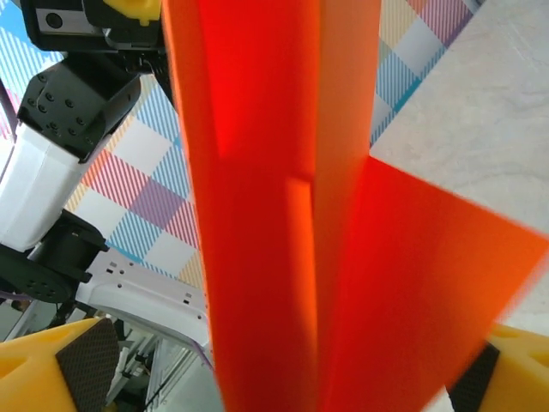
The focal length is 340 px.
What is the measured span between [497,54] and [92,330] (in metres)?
0.69

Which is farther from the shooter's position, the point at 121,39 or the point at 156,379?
the point at 156,379

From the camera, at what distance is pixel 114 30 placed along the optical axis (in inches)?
5.12

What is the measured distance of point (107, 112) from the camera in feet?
0.80

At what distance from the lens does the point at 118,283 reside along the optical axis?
1.314 feet

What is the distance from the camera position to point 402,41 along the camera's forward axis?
72.4cm

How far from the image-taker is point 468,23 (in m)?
0.68

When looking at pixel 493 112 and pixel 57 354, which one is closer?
pixel 57 354

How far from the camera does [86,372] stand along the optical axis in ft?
0.26

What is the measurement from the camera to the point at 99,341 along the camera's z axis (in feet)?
0.28

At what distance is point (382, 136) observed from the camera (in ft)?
2.33

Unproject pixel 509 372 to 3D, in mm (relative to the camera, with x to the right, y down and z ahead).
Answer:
(47, 32, 65)

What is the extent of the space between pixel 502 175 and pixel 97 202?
68.6 centimetres

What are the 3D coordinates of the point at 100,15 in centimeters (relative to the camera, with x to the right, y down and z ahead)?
(-6.2, -7.0, 12.2)

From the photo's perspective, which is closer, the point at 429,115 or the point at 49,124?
the point at 49,124

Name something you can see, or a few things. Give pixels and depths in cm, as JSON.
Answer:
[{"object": "paper", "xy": [266, 215], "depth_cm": 5.4}]

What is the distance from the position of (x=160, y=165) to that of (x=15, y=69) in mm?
292
